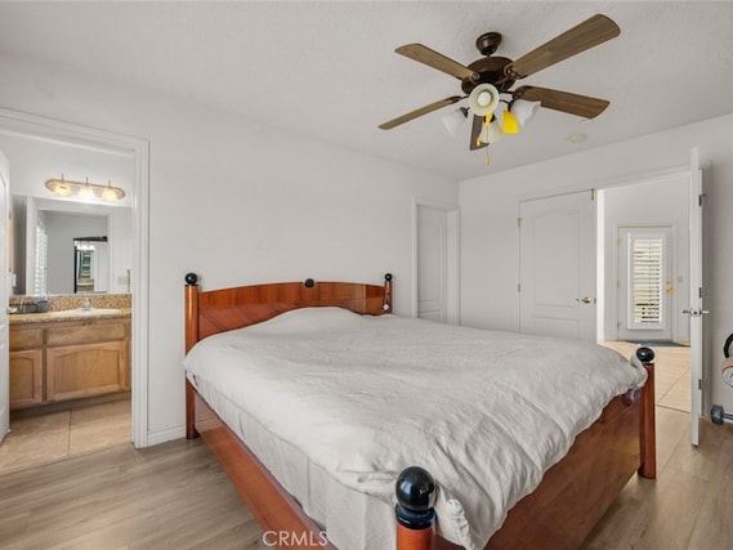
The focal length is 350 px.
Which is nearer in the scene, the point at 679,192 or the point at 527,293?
the point at 527,293

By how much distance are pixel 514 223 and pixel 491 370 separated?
3079 mm

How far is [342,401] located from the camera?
1151mm

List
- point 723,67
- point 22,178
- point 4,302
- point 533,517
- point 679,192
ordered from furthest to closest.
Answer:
point 679,192, point 22,178, point 4,302, point 723,67, point 533,517

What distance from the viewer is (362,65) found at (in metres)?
2.08

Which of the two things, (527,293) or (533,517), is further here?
(527,293)

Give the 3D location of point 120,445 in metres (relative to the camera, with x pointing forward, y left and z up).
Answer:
(2.43, 1.69, -1.17)

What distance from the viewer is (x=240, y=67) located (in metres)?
2.13

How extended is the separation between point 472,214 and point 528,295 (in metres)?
1.25

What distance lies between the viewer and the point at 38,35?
185 cm

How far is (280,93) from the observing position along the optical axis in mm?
2418

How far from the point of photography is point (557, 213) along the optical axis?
3757 mm

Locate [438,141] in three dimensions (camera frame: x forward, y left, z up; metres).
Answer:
(3.25, -0.68, 1.25)

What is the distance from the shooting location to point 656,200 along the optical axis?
5967 mm

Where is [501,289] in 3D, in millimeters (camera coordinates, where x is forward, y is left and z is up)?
(4244, -1656, -171)

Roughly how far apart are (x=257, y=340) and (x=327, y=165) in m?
1.89

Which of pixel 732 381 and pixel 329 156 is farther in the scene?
pixel 329 156

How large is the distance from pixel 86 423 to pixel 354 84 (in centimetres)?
330

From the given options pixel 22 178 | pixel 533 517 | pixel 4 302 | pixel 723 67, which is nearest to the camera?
pixel 533 517

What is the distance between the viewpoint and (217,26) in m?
1.78

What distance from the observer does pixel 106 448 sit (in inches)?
93.5

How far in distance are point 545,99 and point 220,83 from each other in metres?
1.97

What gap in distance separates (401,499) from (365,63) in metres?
2.18
